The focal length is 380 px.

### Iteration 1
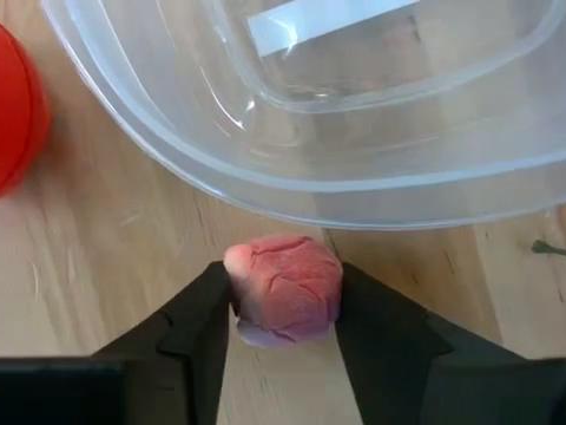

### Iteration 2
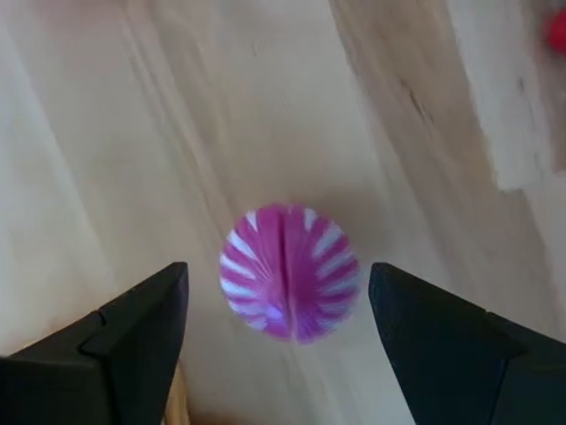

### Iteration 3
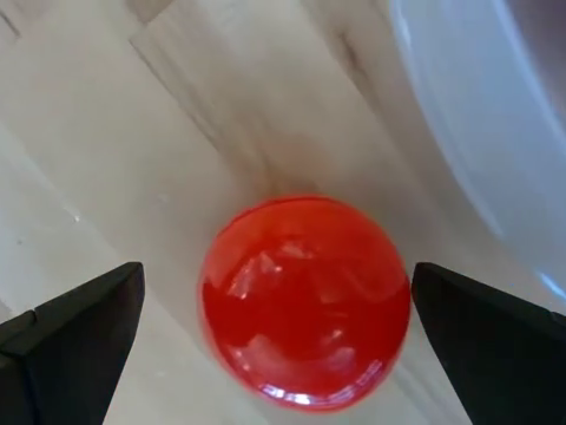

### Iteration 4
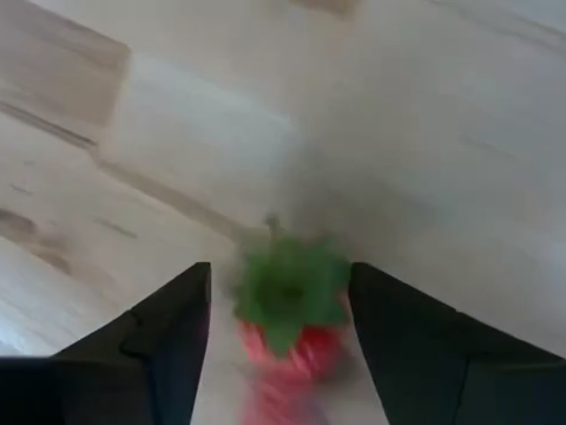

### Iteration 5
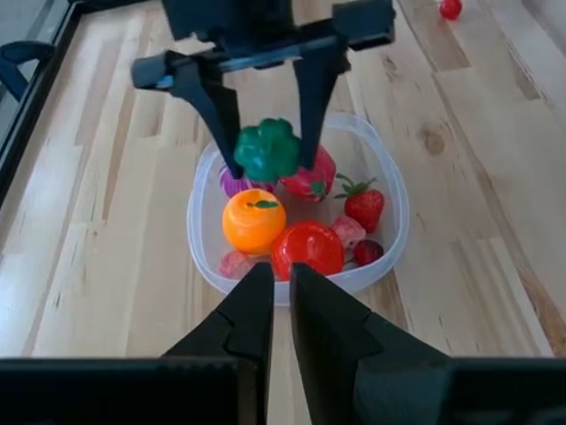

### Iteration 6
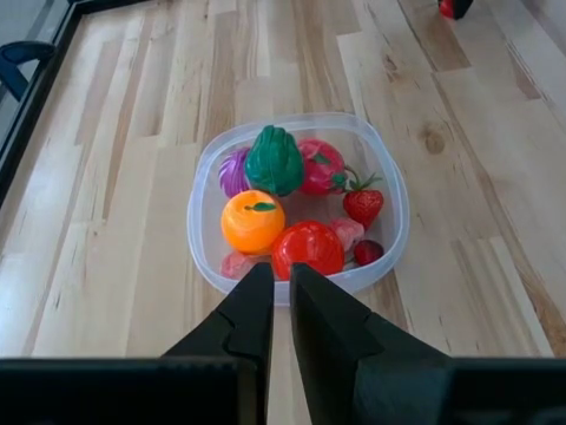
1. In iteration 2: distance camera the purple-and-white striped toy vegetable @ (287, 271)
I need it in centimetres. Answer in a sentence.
Judging by eye, the purple-and-white striped toy vegetable @ (287, 271) is 12.4 cm from the camera.
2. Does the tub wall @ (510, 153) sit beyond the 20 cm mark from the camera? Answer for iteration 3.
No
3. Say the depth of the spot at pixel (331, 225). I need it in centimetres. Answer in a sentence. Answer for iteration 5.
In camera coordinates, the spot at pixel (331, 225) has a depth of 30.9 cm.
